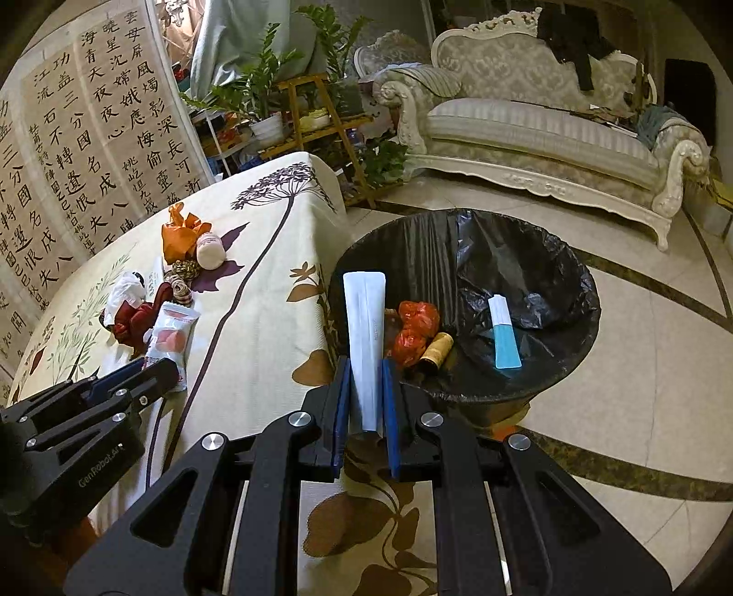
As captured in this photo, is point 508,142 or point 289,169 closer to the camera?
point 289,169

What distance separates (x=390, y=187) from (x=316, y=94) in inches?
25.37

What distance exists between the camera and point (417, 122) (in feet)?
4.329

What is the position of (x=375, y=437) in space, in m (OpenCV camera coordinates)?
(0.003, 0.056, 0.102)

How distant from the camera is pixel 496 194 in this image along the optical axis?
1.355m

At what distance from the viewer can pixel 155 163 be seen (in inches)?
29.85

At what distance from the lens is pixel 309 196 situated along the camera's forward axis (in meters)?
0.277

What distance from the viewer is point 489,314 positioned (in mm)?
278

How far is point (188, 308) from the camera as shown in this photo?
0.184m

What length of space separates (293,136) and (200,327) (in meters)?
1.233

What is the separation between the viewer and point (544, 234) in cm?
28.5

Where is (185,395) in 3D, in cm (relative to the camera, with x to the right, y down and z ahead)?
(-10.8, 5.9, 13.5)

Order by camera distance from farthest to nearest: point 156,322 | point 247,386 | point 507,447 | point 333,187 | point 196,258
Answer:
point 333,187 → point 196,258 → point 156,322 → point 247,386 → point 507,447

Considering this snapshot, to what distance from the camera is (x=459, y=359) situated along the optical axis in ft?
0.833

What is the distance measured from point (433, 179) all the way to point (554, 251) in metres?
1.477

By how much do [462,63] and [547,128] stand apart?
0.939 m

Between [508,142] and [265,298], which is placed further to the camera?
[508,142]
